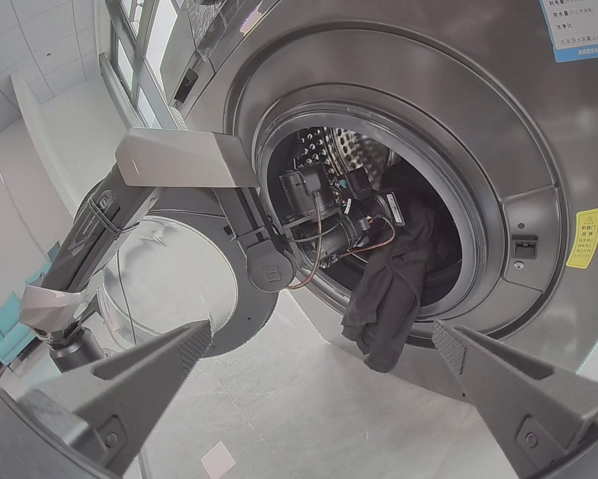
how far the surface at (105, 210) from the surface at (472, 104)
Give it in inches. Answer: approximately 13.9 inches
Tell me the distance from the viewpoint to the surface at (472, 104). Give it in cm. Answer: approximately 11.0 centimeters
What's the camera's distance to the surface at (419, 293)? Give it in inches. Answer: approximately 12.1 inches
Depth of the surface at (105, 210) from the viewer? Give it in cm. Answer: approximately 22.8 centimeters
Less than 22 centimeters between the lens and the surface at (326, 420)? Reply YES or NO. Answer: NO
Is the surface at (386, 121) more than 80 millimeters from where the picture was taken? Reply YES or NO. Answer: YES
